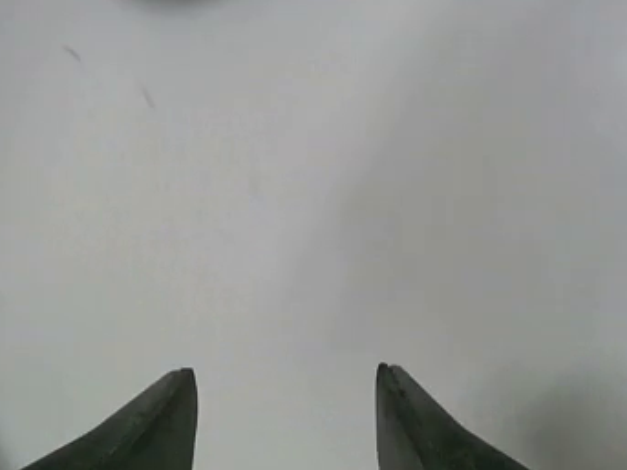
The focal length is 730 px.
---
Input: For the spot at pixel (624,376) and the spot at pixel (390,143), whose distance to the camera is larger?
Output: spot at pixel (390,143)
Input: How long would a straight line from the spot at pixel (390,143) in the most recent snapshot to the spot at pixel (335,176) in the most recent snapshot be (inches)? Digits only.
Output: 0.9
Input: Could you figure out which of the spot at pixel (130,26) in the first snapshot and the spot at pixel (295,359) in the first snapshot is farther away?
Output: spot at pixel (130,26) in the first snapshot
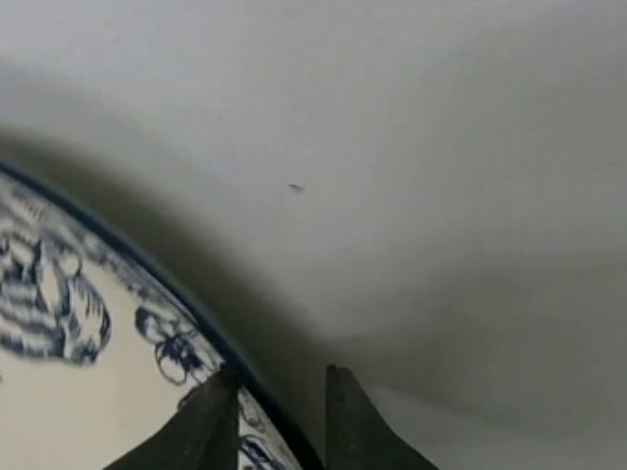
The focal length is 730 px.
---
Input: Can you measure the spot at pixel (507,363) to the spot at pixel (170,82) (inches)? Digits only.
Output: 3.1
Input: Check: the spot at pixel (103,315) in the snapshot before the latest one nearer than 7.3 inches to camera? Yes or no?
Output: no
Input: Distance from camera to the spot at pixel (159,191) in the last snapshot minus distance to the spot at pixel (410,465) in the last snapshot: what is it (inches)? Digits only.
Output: 2.3
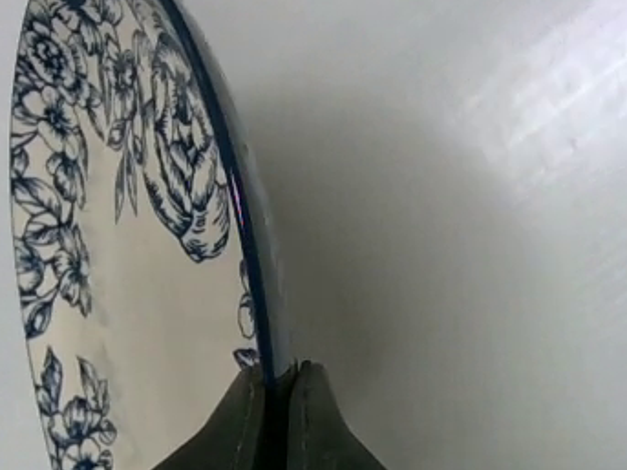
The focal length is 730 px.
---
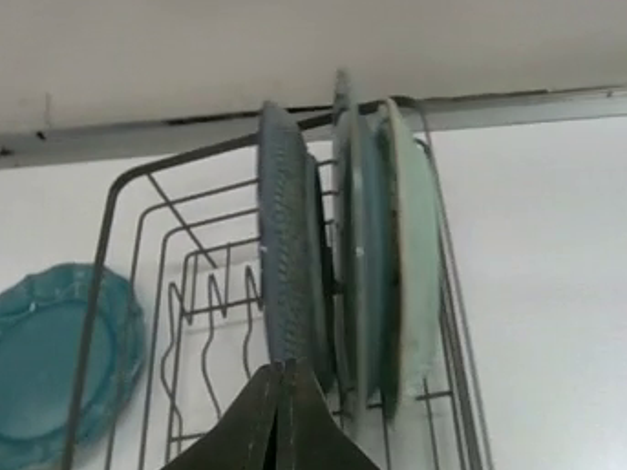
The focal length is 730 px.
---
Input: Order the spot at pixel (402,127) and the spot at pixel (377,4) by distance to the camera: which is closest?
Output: spot at pixel (402,127)
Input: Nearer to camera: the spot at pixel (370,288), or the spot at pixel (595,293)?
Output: spot at pixel (370,288)
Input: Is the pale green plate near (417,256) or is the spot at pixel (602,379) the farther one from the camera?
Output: spot at pixel (602,379)
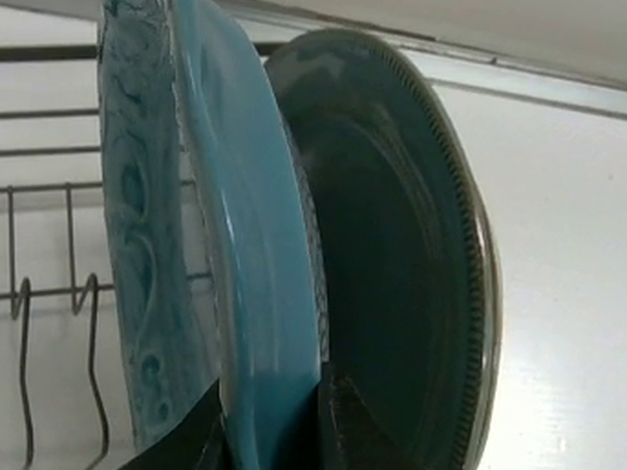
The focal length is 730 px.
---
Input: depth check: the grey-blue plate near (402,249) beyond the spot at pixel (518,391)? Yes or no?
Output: no
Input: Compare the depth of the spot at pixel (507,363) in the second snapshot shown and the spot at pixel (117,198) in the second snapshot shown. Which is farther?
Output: spot at pixel (117,198) in the second snapshot shown
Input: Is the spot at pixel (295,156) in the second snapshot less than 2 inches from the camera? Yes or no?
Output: no
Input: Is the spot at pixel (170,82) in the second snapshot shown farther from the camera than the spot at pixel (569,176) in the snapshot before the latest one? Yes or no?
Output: no
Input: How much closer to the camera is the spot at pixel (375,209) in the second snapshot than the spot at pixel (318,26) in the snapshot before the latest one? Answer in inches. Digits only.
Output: 20.5
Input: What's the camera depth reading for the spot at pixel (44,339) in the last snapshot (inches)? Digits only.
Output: 15.0
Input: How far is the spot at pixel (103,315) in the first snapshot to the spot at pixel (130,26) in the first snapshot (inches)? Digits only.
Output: 5.1
